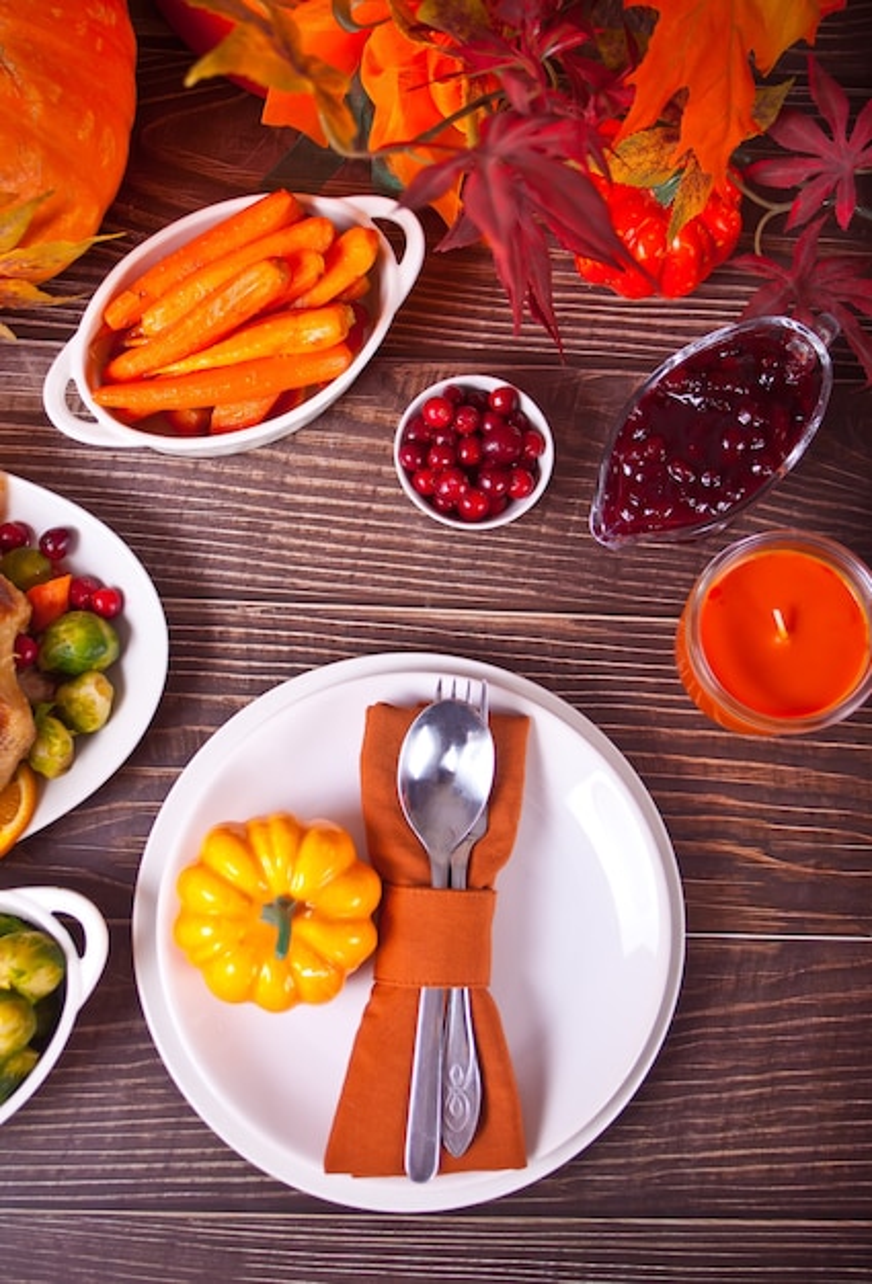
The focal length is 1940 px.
Looking through the camera, the glazed carrot at (226, 382) is about 85.4 centimeters away.
The image puts the silver spoon at (438, 827) at a depth of 84.5 centimeters.
The distance from the camera to the white dinner plate at (540, 938) comes out to 86.4 centimeters.
The distance from the camera to the orange cloth napkin at (427, 958) comes out to 82.9 centimeters.
The silver fork at (458, 1001) appears at a camera distance of 83.9 centimeters.
